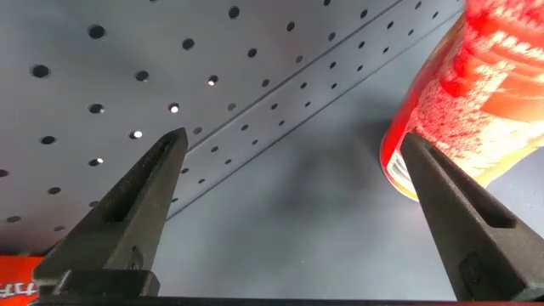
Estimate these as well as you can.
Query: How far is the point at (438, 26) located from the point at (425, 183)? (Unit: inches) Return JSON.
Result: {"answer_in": 7.8}
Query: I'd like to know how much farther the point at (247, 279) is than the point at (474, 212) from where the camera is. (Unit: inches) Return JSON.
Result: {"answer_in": 4.3}
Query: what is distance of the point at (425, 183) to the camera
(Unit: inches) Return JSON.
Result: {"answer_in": 4.2}
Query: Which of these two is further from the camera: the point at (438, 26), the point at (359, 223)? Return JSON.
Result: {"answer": "point at (438, 26)"}
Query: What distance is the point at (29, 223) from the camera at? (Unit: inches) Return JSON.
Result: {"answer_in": 6.0}
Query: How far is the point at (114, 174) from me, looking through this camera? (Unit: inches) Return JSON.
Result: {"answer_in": 6.4}
